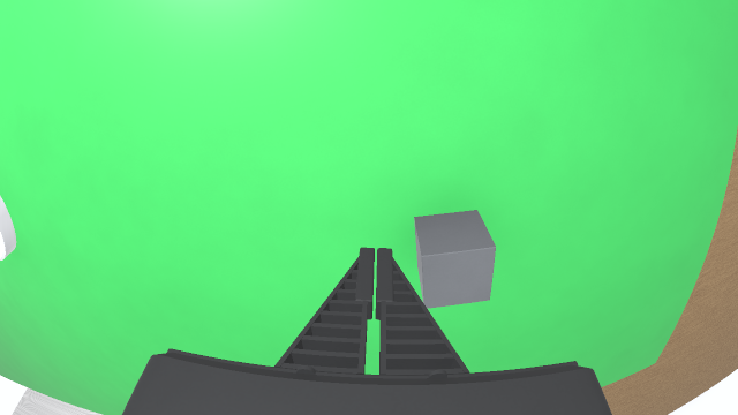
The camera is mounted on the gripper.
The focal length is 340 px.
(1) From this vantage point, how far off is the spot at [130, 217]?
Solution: Its depth is about 0.17 m.
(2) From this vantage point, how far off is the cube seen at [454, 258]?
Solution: Its depth is about 0.14 m.
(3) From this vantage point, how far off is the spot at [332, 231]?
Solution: Its depth is about 0.17 m.
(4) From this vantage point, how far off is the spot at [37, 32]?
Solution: Its depth is about 0.11 m.
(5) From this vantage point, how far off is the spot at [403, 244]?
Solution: Its depth is about 0.18 m.
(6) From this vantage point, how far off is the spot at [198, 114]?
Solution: Its depth is about 0.14 m.
